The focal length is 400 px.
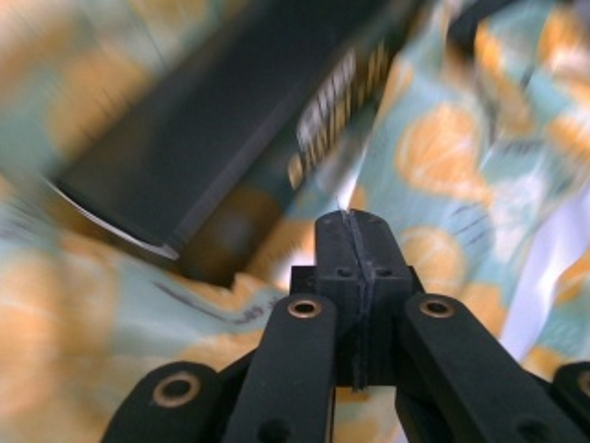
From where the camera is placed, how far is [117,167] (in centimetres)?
11.8

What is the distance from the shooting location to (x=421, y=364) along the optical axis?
64 millimetres

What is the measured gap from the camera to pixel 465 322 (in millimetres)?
68

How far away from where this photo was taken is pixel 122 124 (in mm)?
126

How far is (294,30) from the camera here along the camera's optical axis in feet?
0.470

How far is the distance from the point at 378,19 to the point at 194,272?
11.8 cm

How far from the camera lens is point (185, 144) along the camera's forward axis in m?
0.121

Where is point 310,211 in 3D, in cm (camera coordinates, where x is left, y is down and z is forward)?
(-0.7, -0.4, 16.8)

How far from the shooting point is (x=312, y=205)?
169mm

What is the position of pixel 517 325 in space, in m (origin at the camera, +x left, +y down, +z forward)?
(-0.077, 0.036, 0.136)

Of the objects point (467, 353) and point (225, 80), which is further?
point (225, 80)

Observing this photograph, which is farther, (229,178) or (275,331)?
(229,178)

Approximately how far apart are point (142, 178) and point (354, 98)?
0.095 meters

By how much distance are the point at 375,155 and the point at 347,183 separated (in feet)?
0.055

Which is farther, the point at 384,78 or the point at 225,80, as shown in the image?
the point at 384,78

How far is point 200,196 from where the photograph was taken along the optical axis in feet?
0.371

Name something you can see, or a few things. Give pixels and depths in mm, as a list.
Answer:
- blurred box [220,120]: 125 mm

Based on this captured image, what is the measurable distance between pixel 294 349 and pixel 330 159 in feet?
0.404
